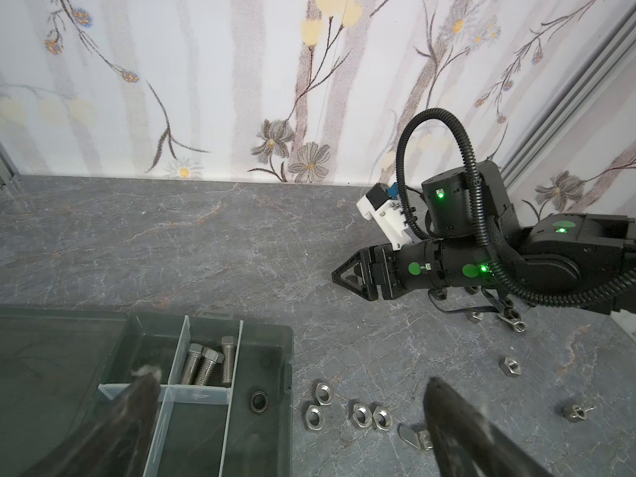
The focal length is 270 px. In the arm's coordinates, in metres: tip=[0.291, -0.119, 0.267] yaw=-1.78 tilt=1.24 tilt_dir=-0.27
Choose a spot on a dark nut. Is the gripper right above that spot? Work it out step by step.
Dark nut: at (258, 400)
Going straight down, the gripper lands at: (239, 471)
Gap right in the image ~ 0.016 m
Gap up in the image ~ 0.061 m
Image right, in the arm's axes = (cos(yaw), sin(yaw)) = (cos(-1.78), sin(-1.78)) = (-0.208, -0.978)
Image up, in the arm's axes = (-sin(yaw), cos(yaw)) = (0.978, -0.208)
Move = gap right * image right + gap up * image up = 0.016 * (-0.208, -0.978) + 0.061 * (0.978, -0.208) = (0.056, -0.028) m
New position = tip + move = (0.291, -0.119) + (0.056, -0.028) = (0.347, -0.147) m
Distance to move = sqrt(0.056**2 + (-0.028)**2) = 0.063 m
Lined up (within 0.02 m)? 0.063 >= 0.02, so no
